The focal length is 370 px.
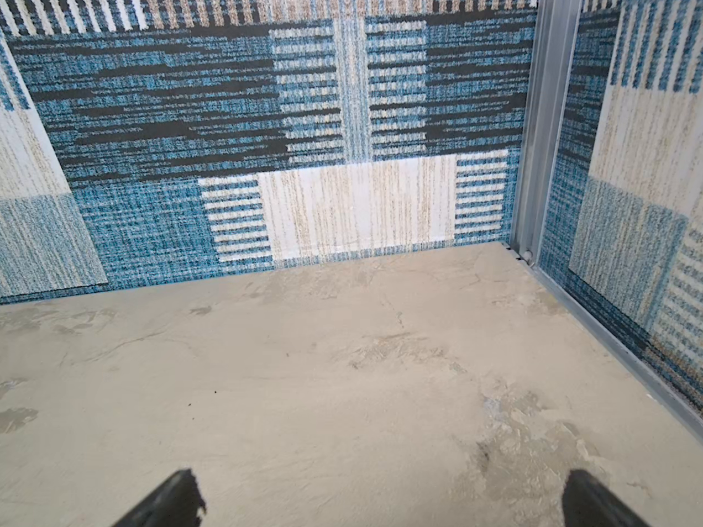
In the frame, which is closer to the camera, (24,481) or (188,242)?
(24,481)

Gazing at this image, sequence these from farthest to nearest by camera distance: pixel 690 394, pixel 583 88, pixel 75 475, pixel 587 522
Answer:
pixel 583 88 → pixel 690 394 → pixel 75 475 → pixel 587 522

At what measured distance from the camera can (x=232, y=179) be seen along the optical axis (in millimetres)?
478

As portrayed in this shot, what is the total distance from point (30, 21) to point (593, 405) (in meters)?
0.60

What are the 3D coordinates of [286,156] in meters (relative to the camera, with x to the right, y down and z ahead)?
(-0.077, -0.121, 0.471)

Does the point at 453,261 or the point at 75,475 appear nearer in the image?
the point at 75,475

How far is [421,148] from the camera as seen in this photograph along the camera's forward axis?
47.8 centimetres

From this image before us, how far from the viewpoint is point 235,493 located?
9.21 inches

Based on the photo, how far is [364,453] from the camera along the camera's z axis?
247 millimetres

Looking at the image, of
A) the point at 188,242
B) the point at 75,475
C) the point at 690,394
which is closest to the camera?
the point at 75,475

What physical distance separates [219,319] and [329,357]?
0.14 m

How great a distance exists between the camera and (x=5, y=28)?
1.323 feet

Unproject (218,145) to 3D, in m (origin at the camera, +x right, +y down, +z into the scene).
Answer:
(-0.154, -0.129, 0.461)

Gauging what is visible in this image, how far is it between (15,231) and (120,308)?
0.559 feet

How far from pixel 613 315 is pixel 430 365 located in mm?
234

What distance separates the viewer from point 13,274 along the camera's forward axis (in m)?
0.50

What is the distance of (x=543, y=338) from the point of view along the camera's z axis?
0.33m

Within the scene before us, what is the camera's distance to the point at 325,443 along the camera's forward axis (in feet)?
0.84

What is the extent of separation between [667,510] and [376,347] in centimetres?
22.3

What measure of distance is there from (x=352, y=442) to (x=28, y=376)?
12.02 inches

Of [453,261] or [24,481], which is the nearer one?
[24,481]

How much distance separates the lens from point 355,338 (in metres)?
0.35

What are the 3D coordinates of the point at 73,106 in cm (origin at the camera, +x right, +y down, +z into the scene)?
(-29.5, -15.6, 43.6)
